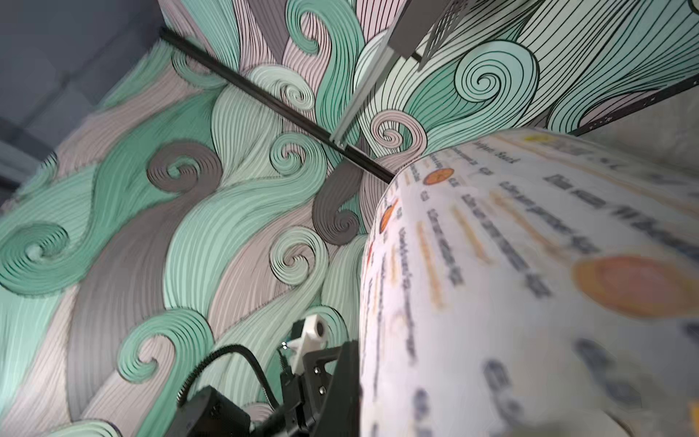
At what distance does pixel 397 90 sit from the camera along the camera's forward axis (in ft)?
1.966

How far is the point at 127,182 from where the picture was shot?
641 millimetres

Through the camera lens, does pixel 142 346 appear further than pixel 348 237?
No

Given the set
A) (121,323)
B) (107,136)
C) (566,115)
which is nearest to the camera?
(566,115)

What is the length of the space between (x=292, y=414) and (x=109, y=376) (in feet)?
1.949

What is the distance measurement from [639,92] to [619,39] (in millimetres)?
105

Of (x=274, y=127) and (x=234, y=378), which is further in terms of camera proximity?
(x=274, y=127)

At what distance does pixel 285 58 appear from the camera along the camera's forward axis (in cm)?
66.1

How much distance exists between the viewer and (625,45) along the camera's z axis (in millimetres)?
366

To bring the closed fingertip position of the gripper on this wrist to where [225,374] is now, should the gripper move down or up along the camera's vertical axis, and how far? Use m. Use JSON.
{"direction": "down", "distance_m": 0.318}

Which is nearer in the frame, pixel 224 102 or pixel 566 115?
pixel 566 115

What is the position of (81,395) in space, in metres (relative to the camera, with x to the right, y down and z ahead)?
(-0.581, 0.354, 0.521)

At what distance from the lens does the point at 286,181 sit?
796mm

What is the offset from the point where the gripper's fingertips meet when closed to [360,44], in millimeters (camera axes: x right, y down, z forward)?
(12, -404, 445)

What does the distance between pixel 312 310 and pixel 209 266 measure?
310 millimetres

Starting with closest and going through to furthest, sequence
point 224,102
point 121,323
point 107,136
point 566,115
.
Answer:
point 566,115 → point 121,323 → point 107,136 → point 224,102

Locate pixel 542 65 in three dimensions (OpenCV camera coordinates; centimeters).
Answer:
(33.3, -24.8, 43.3)

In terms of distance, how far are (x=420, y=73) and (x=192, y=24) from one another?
0.681 m

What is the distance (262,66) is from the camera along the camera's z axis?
0.720 m

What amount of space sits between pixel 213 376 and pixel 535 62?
0.928 meters

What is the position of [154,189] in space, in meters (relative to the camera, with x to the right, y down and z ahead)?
(-0.536, -0.067, 0.657)

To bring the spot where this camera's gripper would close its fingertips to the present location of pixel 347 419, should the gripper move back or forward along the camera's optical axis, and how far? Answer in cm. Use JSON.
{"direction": "back", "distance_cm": 3.4}

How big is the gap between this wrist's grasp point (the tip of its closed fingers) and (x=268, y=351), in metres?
0.683

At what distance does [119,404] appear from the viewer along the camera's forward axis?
53.9 cm

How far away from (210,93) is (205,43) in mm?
131

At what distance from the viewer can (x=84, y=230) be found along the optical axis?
1.923ft

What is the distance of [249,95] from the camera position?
81.1cm
